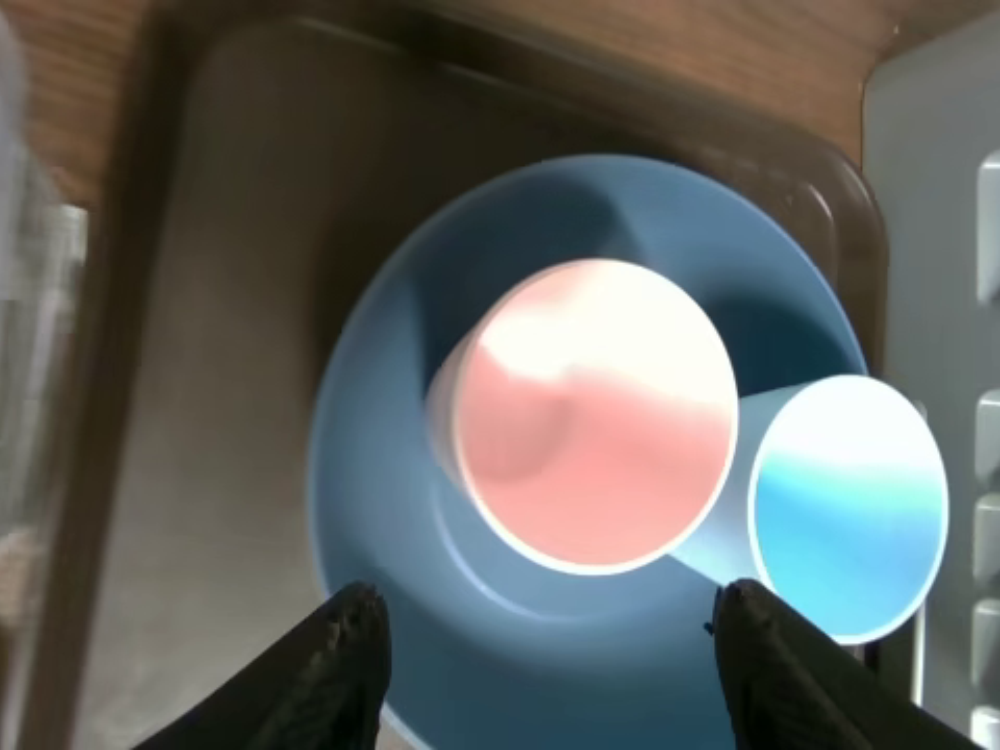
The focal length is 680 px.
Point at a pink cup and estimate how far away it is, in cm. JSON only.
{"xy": [557, 344], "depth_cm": 20.9}
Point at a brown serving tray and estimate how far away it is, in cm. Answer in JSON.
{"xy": [461, 101], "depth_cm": 24.5}
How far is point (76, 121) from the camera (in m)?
0.196
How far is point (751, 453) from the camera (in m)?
0.183
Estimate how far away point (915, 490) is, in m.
0.211
